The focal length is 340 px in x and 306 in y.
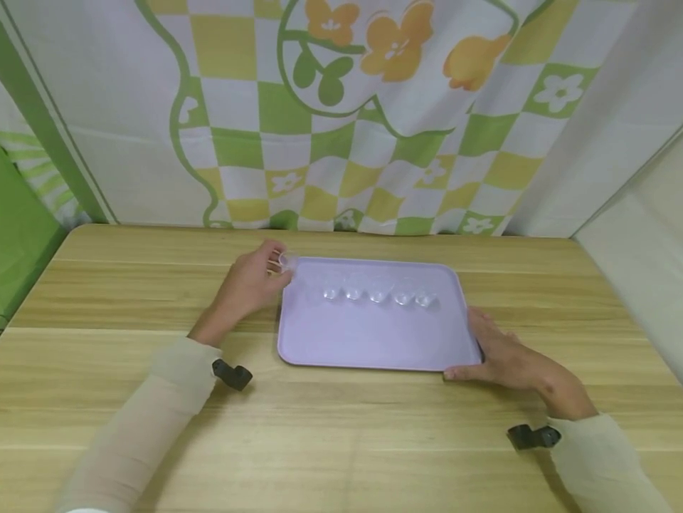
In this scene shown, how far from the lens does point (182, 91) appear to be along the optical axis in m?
0.430

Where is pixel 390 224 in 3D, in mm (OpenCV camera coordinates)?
(91, -66, 658)

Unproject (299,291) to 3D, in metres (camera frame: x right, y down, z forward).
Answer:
(-0.071, 0.064, 0.571)

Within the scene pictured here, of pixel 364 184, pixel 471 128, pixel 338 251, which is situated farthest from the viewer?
pixel 338 251

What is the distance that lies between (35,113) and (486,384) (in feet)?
2.573

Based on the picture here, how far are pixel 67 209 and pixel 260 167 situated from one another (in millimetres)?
415

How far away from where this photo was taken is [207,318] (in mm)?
424

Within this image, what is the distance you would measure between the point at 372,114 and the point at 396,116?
0.117 ft

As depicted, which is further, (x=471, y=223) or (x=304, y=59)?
(x=471, y=223)

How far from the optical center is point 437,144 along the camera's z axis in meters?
0.504

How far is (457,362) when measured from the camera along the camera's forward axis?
1.722 feet

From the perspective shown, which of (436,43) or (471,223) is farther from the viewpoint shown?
(471,223)

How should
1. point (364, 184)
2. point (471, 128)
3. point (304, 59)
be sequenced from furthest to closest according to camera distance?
1. point (364, 184)
2. point (471, 128)
3. point (304, 59)

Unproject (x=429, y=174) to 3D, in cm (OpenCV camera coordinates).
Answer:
(14.4, -15.1, 58.0)

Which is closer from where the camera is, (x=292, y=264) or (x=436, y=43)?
(x=436, y=43)

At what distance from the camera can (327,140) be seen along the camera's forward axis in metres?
0.518

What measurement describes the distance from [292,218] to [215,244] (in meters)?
0.159

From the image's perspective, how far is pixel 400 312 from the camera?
0.574 meters

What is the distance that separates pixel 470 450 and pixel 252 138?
54.1 centimetres

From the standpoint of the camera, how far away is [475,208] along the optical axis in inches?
25.84

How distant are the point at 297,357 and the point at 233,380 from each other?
105 millimetres

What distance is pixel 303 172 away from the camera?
1.809 feet

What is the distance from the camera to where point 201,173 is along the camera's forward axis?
1.725 ft
